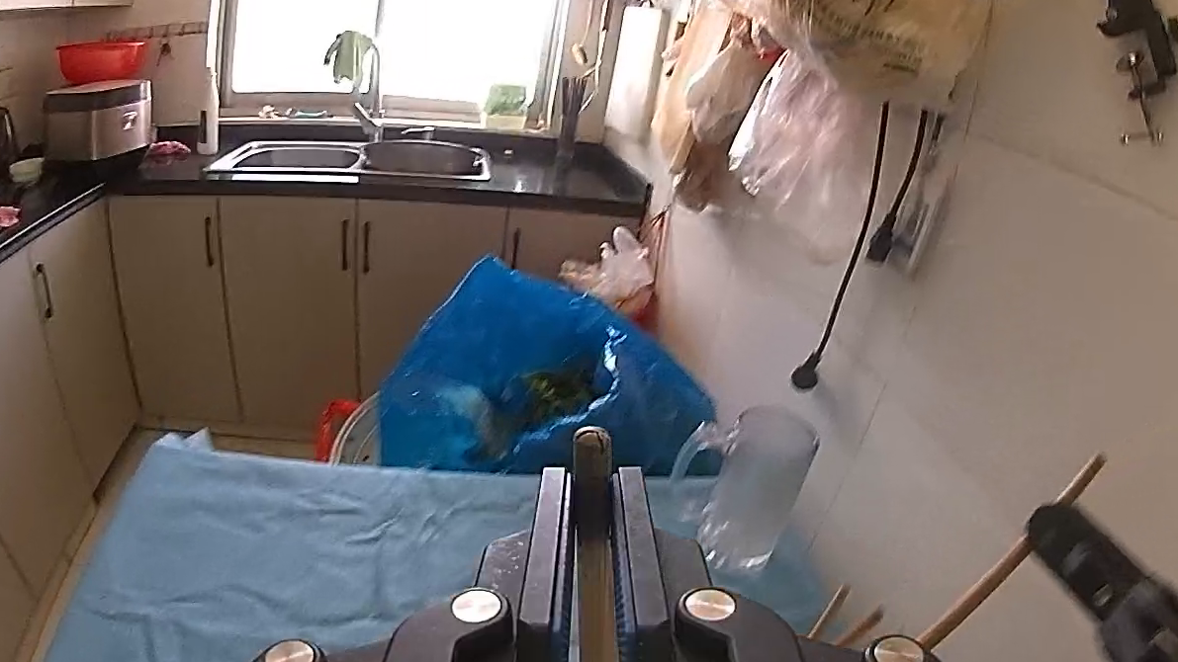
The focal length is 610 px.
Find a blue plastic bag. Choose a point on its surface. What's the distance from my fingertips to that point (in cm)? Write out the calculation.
Where the fingertips would meet: at (591, 488), depth ≈ 13.1 cm
Blue plastic bag: at (458, 406), depth ≈ 82.1 cm
Forward = object depth - fingertip depth = 82.1 - 13.1 = 69.0 cm
Right of the fingertips ≈ -18.5 cm
Down from the fingertips ≈ 7.1 cm
Straight-line distance = √(forward² + right² + down²) = √(69.0² + (-18.5)² + 7.1²) = 71.8 cm
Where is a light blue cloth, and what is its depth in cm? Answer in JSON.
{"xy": [222, 557], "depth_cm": 44.2}
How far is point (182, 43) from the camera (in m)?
1.478
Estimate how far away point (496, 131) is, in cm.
186.5
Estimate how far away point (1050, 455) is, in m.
0.406
